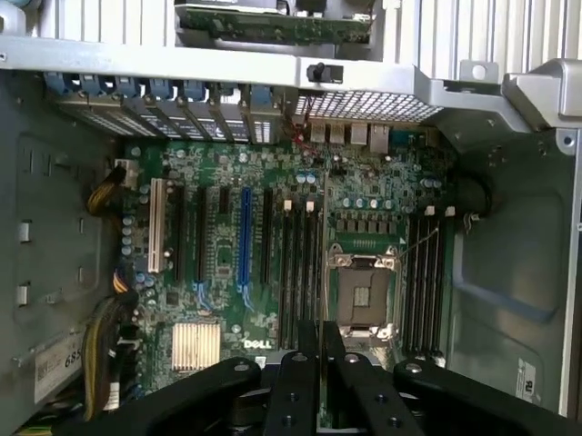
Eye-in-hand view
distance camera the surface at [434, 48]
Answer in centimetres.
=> I'd estimate 37.0cm.
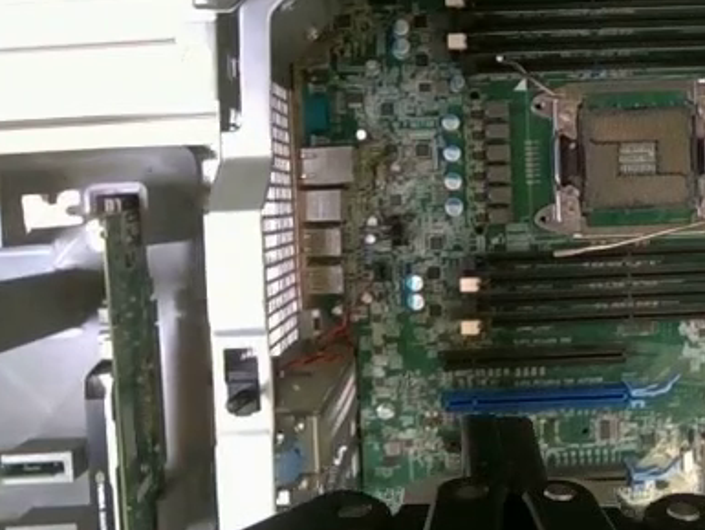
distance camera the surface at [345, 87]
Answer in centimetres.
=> I'd estimate 35.4cm.
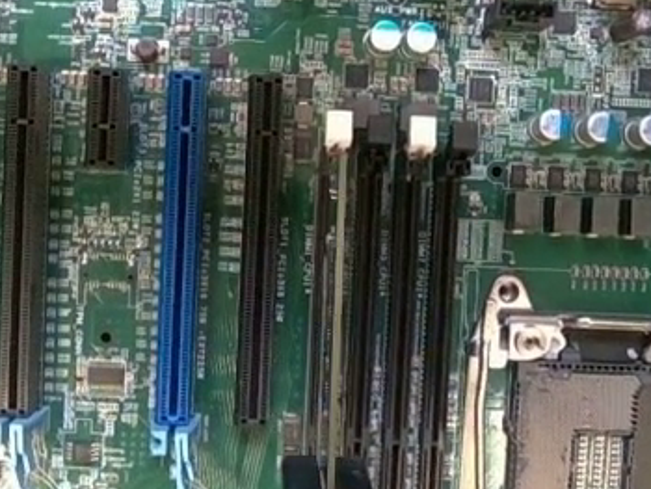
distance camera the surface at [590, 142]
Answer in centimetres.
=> I'd estimate 19.9cm.
